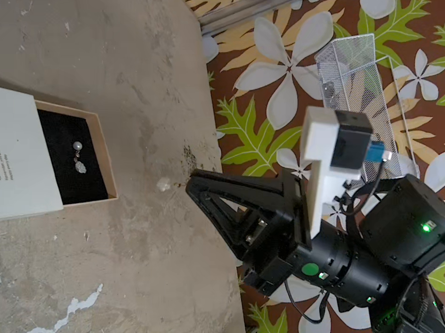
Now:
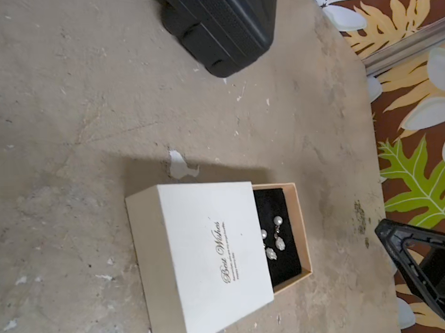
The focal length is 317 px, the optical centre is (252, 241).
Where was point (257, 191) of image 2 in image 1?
[49, 112]
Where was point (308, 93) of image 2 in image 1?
[123, 30]
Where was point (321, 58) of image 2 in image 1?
[141, 0]
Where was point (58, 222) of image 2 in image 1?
out of view
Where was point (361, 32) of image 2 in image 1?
out of view
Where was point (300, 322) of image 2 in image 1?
[114, 242]
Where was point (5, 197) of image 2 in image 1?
out of view
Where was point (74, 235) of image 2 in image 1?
out of view
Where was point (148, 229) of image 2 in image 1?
out of view
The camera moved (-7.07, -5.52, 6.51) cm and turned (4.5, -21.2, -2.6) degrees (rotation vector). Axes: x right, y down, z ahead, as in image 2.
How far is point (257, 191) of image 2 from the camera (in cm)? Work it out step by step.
Same point in image 1: (49, 112)
Lens distortion: small, but non-square pixels can throw off triangulation
Depth ≈ 28.5 cm
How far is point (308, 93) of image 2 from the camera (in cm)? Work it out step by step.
Same point in image 1: (123, 30)
Lens distortion: small, but non-square pixels can throw off triangulation
Depth ≈ 44.7 cm
